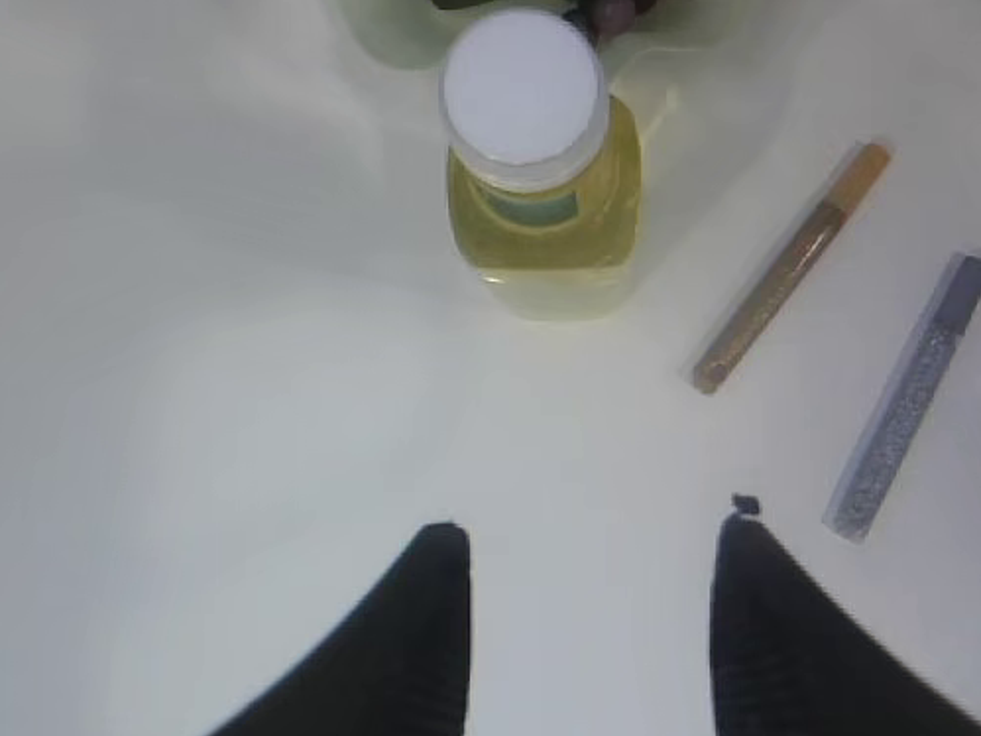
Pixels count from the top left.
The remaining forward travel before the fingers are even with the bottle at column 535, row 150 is 4.9 in.
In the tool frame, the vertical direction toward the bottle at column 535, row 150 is up.
